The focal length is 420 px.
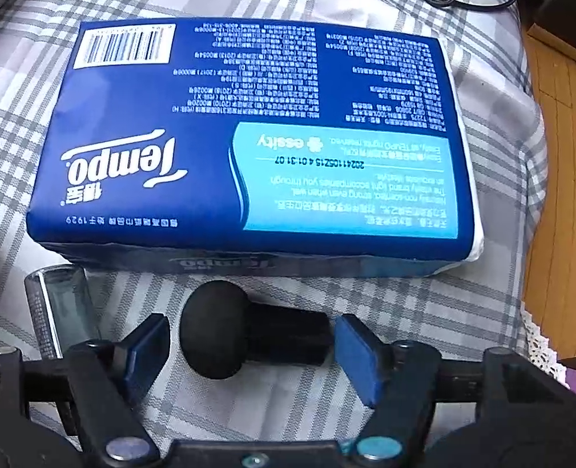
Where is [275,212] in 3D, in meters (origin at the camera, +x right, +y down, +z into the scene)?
(-0.004, -0.007, 0.131)

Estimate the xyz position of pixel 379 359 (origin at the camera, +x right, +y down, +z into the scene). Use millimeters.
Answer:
(21, 29, 95)

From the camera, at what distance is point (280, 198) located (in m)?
0.132

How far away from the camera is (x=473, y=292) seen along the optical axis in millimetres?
195

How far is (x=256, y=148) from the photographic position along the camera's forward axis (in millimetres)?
136

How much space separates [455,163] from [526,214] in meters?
0.113

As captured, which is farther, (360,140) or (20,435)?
(360,140)

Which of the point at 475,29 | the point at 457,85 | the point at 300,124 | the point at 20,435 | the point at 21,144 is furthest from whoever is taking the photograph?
the point at 475,29

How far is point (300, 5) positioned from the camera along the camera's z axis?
22.2cm

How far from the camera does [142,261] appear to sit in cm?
15.4

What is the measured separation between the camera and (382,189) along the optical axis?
0.136 m

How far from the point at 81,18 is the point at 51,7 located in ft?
0.107

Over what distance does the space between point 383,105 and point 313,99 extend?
2.5 cm

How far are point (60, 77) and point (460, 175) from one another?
0.205m

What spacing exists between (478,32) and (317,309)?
21.0 centimetres

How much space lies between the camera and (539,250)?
24.97 inches

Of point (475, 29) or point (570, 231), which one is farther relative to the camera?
point (570, 231)

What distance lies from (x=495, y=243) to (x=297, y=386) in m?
0.124

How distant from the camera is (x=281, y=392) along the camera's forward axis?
0.559ft

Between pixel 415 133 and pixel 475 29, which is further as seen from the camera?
pixel 475 29

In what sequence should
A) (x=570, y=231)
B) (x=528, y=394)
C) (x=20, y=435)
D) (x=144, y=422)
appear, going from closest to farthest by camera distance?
(x=20, y=435) < (x=528, y=394) < (x=144, y=422) < (x=570, y=231)

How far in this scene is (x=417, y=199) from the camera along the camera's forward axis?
0.451 ft

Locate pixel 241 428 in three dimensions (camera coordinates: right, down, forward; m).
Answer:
(-0.018, 0.081, 0.164)
